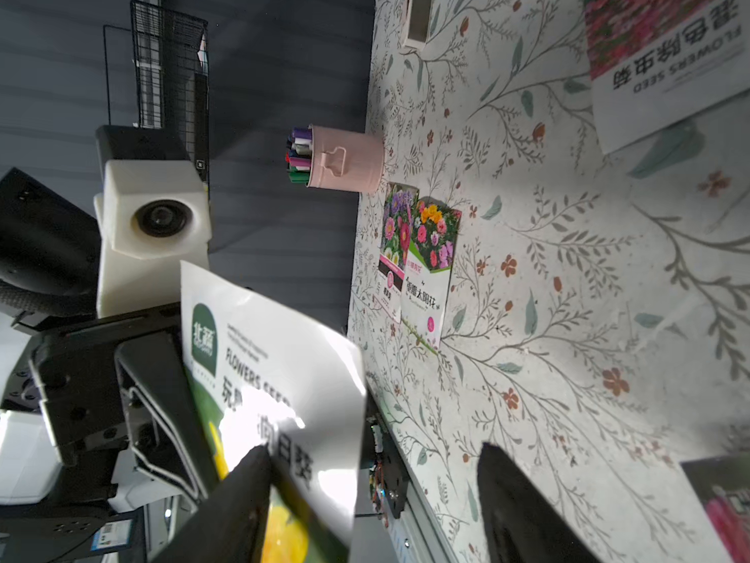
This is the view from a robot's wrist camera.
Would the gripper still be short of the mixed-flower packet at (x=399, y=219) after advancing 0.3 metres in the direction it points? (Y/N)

Y

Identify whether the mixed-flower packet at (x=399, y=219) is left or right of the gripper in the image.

right

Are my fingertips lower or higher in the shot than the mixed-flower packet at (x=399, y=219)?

lower

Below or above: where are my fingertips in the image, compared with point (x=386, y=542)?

above

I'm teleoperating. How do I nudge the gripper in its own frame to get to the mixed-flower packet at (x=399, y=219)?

0.025 metres to the right / 0.067 metres down / 0.397 metres forward

